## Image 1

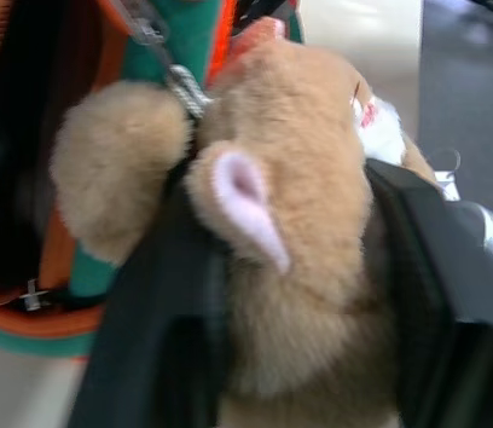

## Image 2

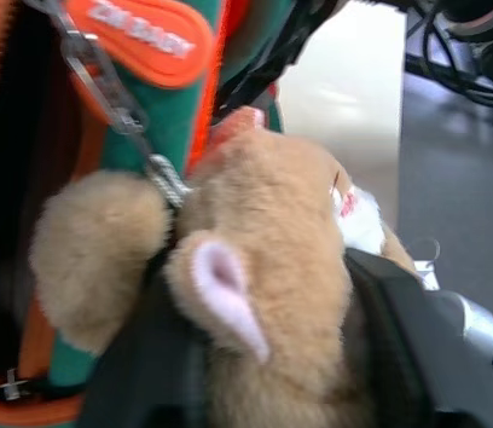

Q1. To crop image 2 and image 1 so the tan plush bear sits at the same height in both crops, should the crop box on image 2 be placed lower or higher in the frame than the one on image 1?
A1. lower

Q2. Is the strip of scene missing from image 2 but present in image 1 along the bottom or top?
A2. bottom

